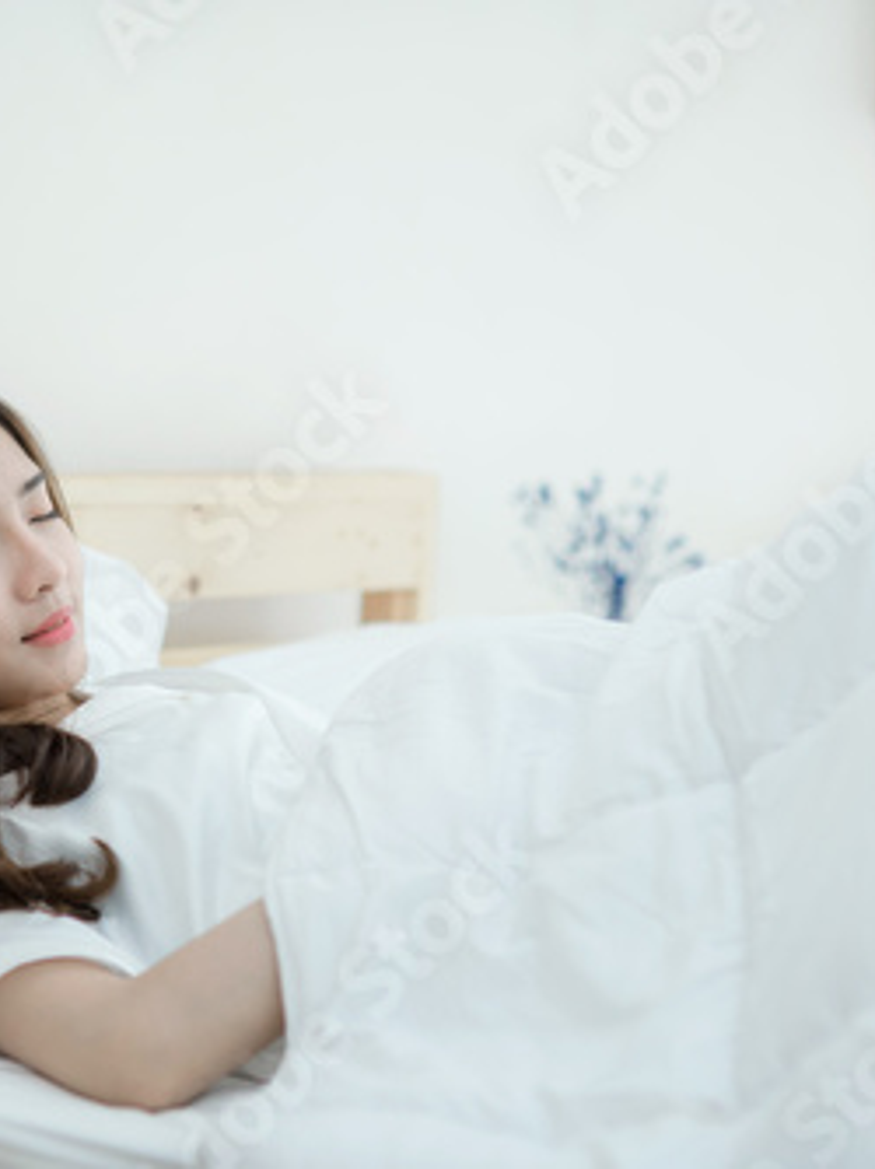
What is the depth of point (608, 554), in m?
2.785
